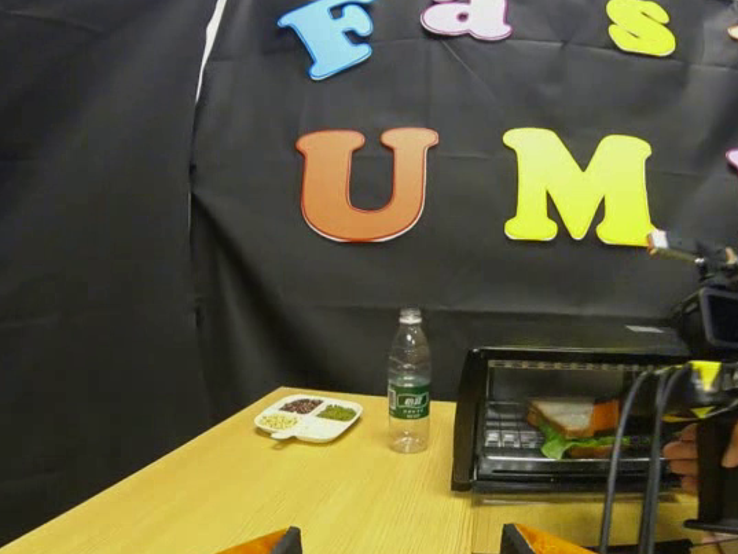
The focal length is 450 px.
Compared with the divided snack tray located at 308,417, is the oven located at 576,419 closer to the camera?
yes
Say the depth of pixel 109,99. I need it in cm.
73.3 cm
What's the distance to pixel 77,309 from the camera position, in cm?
69.8 cm
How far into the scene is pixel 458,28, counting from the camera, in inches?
35.9 in
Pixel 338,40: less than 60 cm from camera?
no
